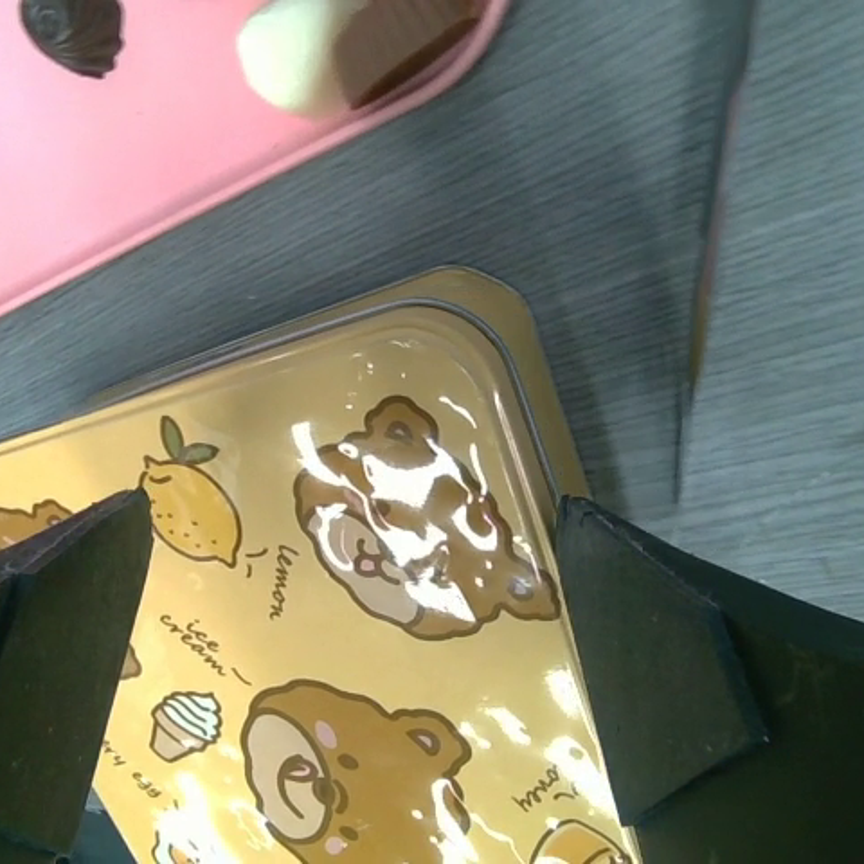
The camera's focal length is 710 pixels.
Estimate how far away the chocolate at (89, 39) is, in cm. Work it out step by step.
True size ≈ 2.3 cm
Endpoints: (33, 39), (121, 39)
Apparent size = 121 − 33 = 88 px
Depth = focal length × true size ÷ apparent size = 710 × 2.3 ÷ 88 = 18.6 cm
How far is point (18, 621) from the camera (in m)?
0.094
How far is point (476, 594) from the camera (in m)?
0.158
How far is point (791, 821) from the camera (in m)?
0.071
